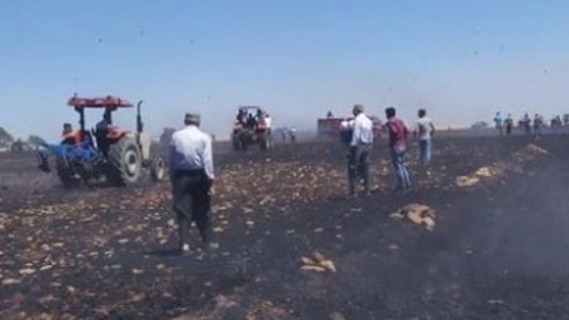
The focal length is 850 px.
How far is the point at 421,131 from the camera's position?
76.6 feet

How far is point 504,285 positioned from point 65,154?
50.8 ft

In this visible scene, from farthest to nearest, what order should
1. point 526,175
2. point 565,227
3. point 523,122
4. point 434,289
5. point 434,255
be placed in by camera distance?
point 523,122 → point 526,175 → point 565,227 → point 434,255 → point 434,289

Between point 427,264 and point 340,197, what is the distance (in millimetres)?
7282

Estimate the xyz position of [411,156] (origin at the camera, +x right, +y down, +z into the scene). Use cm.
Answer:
(468, -13, 3113)

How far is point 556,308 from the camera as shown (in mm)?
7695

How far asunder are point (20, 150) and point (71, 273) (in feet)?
206

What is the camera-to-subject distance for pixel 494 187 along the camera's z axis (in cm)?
1800

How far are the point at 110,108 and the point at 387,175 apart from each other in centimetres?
763

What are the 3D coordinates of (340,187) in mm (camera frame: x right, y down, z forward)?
(1282, 632, 19554)

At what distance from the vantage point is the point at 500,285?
8.76 meters

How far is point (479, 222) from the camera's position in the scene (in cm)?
1290

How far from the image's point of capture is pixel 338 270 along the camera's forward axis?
9373 mm

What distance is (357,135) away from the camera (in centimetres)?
1671

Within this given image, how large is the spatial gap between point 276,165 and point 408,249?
18877mm

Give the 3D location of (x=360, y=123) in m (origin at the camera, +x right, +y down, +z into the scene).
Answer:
(1.51, -0.71, 16.69)

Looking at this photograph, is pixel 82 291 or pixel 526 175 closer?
pixel 82 291

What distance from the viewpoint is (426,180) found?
20.3 metres

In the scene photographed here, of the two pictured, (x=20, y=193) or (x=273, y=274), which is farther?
(x=20, y=193)

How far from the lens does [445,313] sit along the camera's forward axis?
25.1 ft

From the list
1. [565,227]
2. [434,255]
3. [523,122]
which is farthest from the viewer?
[523,122]

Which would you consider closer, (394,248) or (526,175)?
(394,248)

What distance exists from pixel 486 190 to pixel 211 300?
1022cm
